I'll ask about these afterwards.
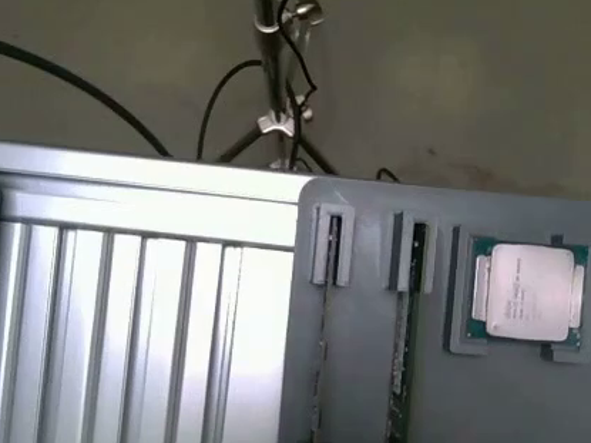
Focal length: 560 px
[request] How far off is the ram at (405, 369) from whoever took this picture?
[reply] 244 mm.
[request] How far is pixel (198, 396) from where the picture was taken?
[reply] 260 mm.
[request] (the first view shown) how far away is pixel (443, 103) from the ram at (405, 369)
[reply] 977 mm.
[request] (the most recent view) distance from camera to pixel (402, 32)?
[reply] 1156 mm.
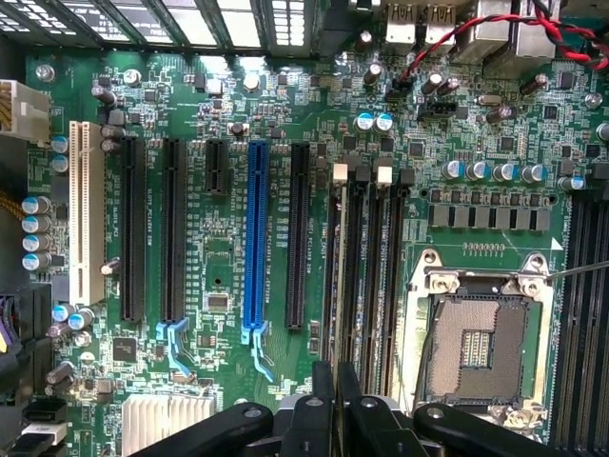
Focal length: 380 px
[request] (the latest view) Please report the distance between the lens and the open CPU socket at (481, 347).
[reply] 194 mm.
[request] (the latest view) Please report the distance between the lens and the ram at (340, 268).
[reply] 187 mm.
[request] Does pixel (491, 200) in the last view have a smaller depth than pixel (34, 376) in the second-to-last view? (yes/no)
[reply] Yes.
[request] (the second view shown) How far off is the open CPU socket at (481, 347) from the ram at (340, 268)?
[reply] 86 mm.
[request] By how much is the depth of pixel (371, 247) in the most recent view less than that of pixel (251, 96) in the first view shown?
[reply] 946 mm.
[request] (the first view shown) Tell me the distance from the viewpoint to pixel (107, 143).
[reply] 1124 mm.
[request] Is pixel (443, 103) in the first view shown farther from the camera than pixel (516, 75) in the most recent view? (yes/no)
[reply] Yes.
